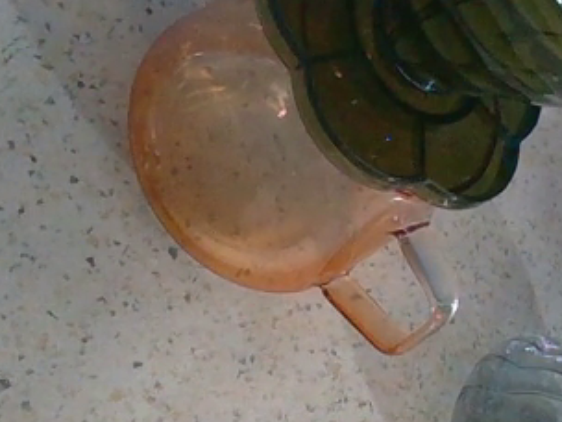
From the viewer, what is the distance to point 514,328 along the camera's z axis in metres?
0.332

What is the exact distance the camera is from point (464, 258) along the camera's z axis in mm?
325

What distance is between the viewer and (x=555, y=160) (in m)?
0.378

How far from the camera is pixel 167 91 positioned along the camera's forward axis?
0.255m

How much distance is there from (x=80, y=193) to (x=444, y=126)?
0.117 metres

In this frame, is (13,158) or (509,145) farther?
(13,158)

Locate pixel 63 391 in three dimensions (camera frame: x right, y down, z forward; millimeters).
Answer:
(-65, 55, 221)

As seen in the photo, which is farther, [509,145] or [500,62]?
[509,145]

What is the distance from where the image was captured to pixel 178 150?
0.253 metres

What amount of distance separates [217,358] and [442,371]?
107 millimetres

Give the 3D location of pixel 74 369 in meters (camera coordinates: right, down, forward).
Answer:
(-0.063, 0.049, 0.224)

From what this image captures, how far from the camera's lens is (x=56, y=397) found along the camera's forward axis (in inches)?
8.64

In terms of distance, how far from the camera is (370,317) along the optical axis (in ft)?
0.799

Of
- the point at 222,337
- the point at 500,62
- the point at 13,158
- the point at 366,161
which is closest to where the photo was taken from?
the point at 500,62

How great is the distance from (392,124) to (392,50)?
0.062 ft

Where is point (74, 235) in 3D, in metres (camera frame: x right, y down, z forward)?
(-0.064, 0.008, 0.235)

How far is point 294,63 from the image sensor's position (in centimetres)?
18.0

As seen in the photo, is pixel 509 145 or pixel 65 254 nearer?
pixel 509 145

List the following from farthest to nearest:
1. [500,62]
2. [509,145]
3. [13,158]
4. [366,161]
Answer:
[13,158] → [509,145] → [366,161] → [500,62]

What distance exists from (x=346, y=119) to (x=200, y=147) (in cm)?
8.8

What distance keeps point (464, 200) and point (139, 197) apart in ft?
0.365

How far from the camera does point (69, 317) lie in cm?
22.8

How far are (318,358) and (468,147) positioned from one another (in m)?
0.108
